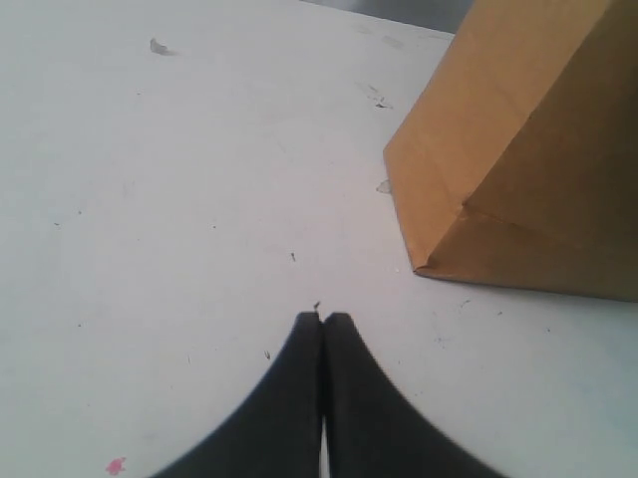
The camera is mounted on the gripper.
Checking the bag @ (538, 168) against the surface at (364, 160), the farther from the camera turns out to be the surface at (364, 160).
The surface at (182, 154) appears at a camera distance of 0.376 m.
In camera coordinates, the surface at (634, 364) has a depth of 0.346 m.
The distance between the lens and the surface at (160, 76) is 0.447 m.
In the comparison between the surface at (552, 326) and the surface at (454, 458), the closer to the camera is the surface at (454, 458).
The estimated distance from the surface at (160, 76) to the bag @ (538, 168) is 0.330 m.
